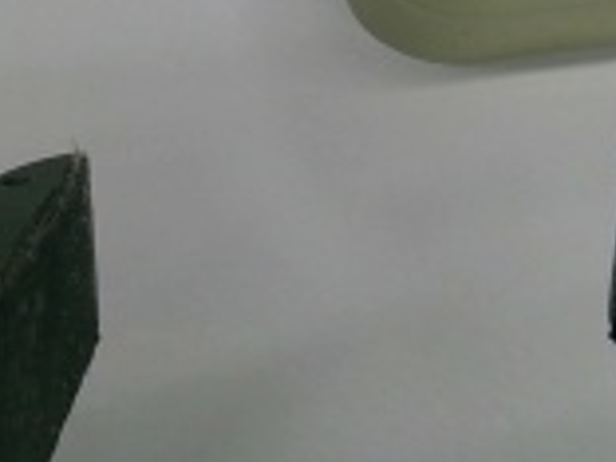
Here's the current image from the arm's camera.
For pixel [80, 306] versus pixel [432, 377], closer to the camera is pixel [80, 306].
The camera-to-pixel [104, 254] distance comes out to 0.150 meters.
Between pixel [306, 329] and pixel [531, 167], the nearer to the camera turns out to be pixel [306, 329].
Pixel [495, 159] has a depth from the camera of 0.172 meters.
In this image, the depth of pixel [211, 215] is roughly 0.156 meters.
